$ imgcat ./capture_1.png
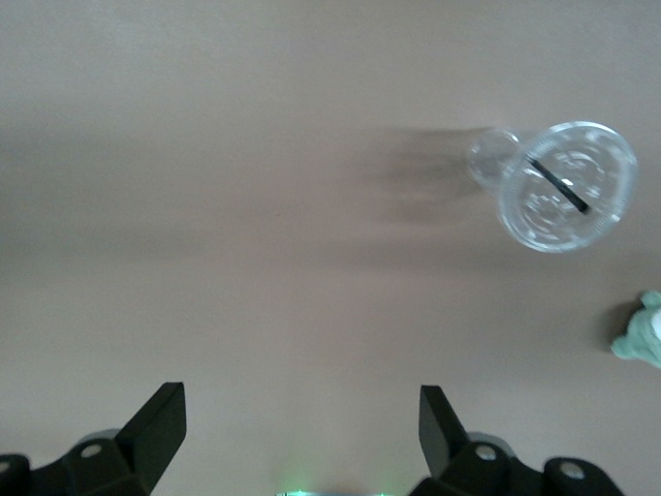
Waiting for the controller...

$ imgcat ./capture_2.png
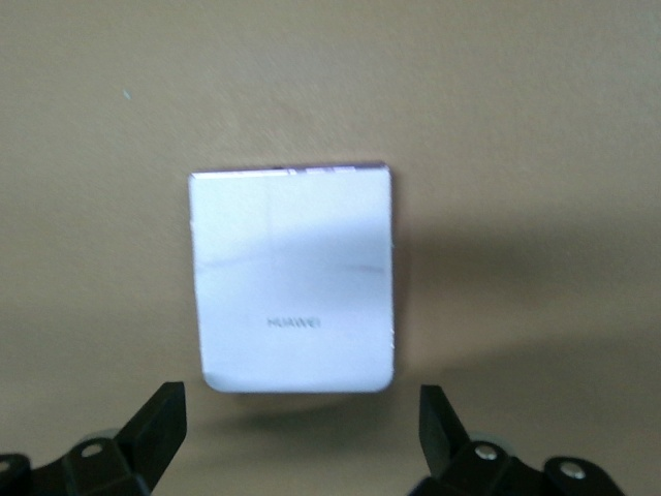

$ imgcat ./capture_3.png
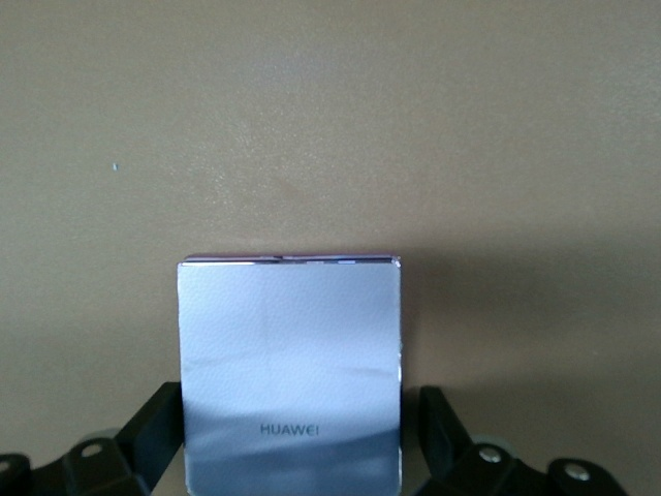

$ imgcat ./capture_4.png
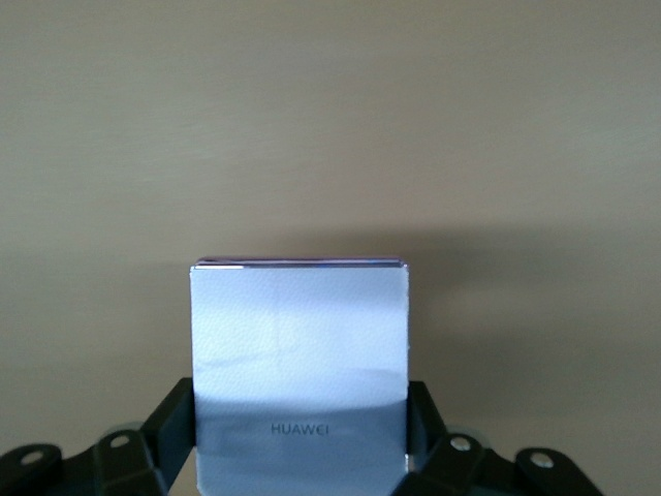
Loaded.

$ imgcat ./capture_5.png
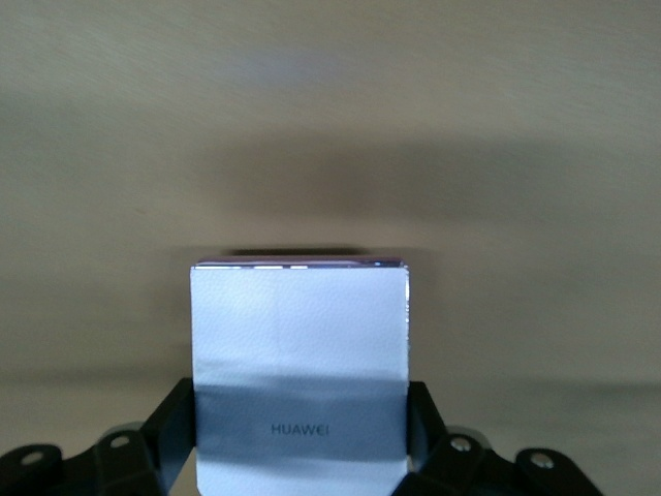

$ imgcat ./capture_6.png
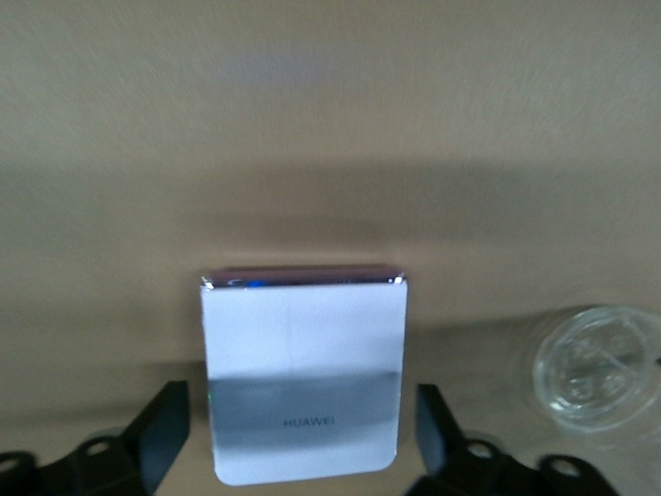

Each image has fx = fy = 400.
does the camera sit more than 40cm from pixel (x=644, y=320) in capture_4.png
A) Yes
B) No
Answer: B
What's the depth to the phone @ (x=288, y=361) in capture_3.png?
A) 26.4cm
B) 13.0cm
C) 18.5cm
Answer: B
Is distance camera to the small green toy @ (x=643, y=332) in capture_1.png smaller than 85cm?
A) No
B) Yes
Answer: B
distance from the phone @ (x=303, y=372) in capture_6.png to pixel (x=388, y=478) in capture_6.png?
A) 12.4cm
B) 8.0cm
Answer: B
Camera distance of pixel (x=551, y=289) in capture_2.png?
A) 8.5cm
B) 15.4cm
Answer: B
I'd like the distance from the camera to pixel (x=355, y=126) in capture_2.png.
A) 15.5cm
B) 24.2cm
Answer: A
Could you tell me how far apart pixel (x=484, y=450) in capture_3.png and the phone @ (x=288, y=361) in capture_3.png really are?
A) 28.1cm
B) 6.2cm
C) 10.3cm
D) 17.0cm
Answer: B
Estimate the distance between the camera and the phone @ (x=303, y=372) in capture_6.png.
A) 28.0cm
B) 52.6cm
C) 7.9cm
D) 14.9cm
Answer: D
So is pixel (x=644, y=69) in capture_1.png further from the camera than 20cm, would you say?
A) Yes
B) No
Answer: A
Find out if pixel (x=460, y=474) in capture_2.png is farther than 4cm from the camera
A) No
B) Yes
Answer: B
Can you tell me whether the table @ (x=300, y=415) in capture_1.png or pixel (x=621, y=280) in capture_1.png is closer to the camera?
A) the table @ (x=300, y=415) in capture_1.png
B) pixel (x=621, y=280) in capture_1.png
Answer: B
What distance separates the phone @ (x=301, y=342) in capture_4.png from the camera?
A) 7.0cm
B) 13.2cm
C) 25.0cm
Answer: B
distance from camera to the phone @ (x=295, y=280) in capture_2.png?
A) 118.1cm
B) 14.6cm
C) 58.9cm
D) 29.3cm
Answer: B
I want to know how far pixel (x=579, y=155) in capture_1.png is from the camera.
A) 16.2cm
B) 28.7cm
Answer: B
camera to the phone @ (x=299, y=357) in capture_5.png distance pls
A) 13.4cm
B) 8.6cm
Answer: A
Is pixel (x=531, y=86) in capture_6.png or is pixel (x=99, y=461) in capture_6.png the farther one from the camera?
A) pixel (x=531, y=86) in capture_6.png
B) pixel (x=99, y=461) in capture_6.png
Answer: A
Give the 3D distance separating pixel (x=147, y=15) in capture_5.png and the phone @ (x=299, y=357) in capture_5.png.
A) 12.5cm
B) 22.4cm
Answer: A
